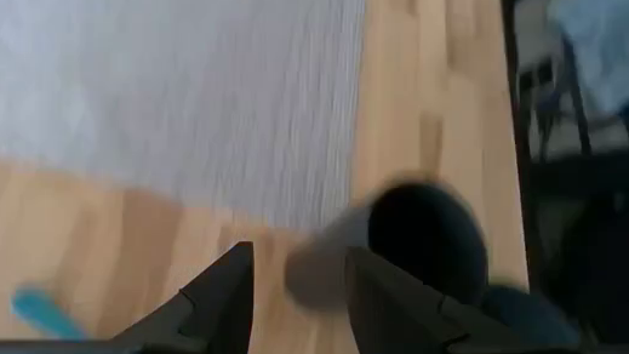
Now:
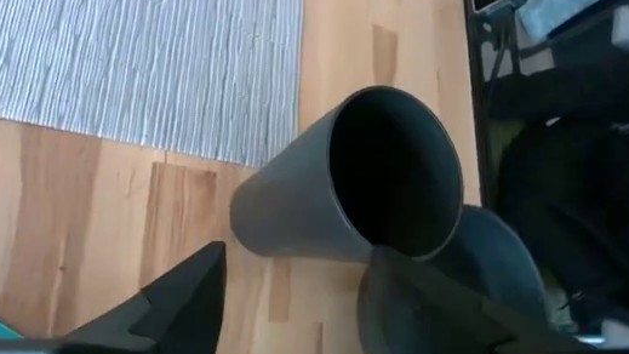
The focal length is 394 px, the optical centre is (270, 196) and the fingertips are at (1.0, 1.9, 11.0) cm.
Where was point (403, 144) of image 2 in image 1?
[436, 224]
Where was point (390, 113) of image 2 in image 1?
[425, 202]
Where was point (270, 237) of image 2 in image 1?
[318, 294]
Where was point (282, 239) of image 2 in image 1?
[327, 297]
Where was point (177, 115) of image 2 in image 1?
[245, 184]
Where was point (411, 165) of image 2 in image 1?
[443, 243]
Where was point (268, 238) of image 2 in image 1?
[316, 295]
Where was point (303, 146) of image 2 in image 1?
[348, 222]
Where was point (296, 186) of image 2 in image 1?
[343, 253]
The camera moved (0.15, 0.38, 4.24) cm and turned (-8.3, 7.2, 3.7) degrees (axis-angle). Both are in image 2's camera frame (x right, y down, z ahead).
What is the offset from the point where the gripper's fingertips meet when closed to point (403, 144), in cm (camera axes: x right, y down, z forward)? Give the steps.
Same point in image 1: (436, 224)
Lens distortion: small
With the camera's turn undone = (436, 224) rotated by (8.3, -7.2, -3.7) degrees = (380, 158)
Parallax in x = 380 − 403 = -23 px
Pixels from centre = 380 − 270 = 110 px
Depth = (focal length × move right − pixels from centre × move ahead) / parallax = (394 × 0.15 − 110 × 4.24) / (-23) = (59.1 − 466.4) / (-23) = -407.3 / (-23) = 17.7 cm
Right of the camera = (x − centre x) × depth / focal length = (403 − 270) × 17.7 / 394 = 6.0 cm
Down from the camera = (y − centre y) × depth / focal length = (144 − 196) × 17.7 / 394 = -2.3 cm
Offset = (right, down, depth) − fingertips = (6.0, -2.3, 17.7) − (1.0, 1.9, 11.0) = (5.0, -4.2, 6.7) cm
Would closing now pinch that exact spot? no
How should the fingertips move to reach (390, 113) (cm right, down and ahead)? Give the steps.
Same point in image 1: (425, 202)
Lens distortion: small
With the camera's turn undone = (425, 202) rotated by (8.3, -7.2, -3.7) degrees = (370, 137)
Parallax in y = 137 − 113 = 24 px
Pixels from centre = 137 − 196 = -59 px
Depth = (focal length × move down − pixels from centre × move ahead) / parallax = (394 × 0.38 − (-59) × 4.24) / 24 = (149.72 − (-250.16)) / 24 = 399.88 / 24 = 16.7 cm
Right of the camera = (x − centre x) × depth / focal length = (390 − 270) × 16.7 / 394 = 5.1 cm
Down from the camera = (y − centre y) × depth / focal length = (113 − 196) × 16.7 / 394 = -3.5 cm
Offset = (right, down, depth) − fingertips = (5.1, -3.5, 16.7) − (1.0, 1.9, 11.0) = (4.1, -5.4, 5.7) cm
Would closing now pinch that exact spot? no
